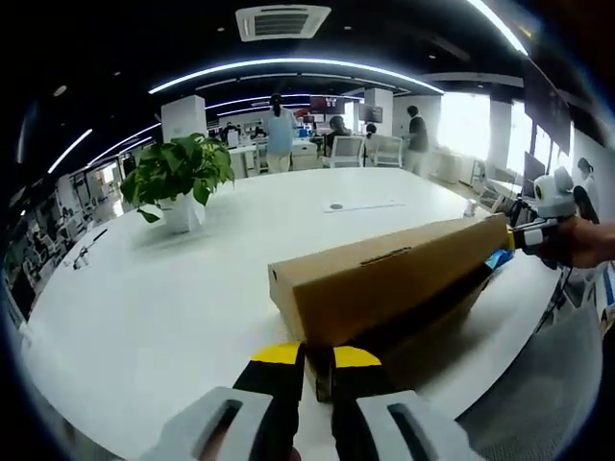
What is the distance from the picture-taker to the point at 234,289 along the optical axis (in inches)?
13.26

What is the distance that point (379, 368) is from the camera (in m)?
0.078

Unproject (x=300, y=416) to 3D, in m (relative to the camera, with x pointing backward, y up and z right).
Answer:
(-0.167, -0.184, -0.018)

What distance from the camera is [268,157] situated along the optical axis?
8.340 ft

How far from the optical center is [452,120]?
3.234m

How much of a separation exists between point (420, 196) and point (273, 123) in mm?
2309

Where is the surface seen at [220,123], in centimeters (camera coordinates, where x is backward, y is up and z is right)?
(-485.5, 392.5, -298.9)

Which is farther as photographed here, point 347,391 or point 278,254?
point 278,254

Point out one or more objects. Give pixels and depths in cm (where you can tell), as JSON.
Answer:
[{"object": "brown cardboard shoe box", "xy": [384, 288], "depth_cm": 11.9}, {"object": "white table", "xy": [144, 307]}]

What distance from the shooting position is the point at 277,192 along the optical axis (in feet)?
2.510

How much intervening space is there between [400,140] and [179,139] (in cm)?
321.4

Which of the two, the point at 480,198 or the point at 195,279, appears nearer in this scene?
the point at 195,279

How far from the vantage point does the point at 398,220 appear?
1.787 ft

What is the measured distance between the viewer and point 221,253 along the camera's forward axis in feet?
1.414

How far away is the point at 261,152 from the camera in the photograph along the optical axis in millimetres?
2606

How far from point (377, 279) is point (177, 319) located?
1.089 feet

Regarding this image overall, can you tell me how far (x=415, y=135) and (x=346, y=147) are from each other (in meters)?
1.349

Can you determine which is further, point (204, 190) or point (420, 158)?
point (420, 158)
